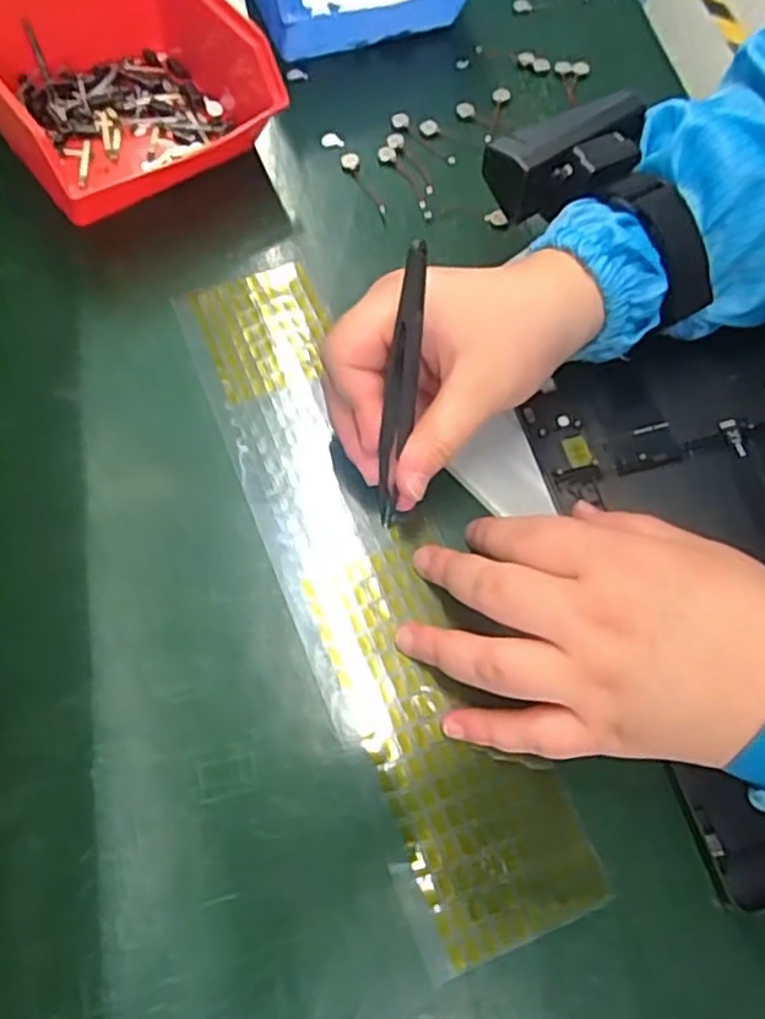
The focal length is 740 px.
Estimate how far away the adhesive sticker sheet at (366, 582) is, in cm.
31.1
